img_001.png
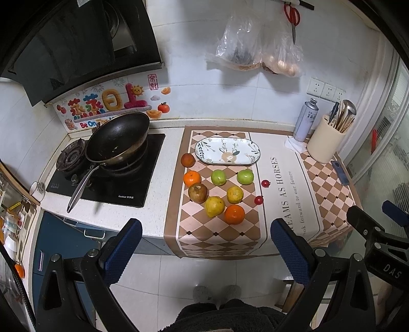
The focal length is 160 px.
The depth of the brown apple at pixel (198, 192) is 50.0 cm.
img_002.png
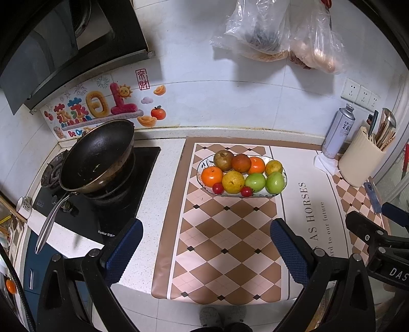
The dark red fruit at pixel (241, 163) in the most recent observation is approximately 5.5 cm in width.
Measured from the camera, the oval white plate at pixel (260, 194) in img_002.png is 43.2 cm away.
